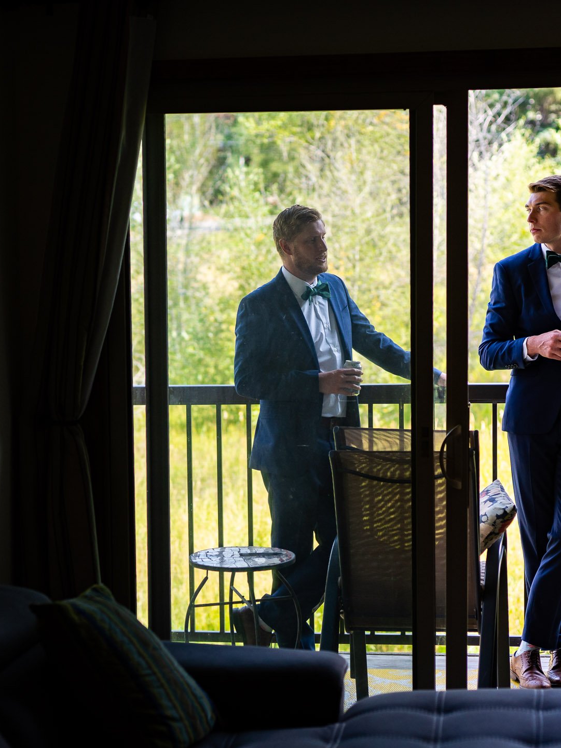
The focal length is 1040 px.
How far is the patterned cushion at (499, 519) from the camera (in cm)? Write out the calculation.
Opposite edges: (491, 481), (491, 545)
Actual size ~ 20.8 cm
Apparent size = 545 - 481 = 64 px
Distance from the camera = focal length * actual size / apparent size = 1040 * 20.8 / 64 = 338.0 cm
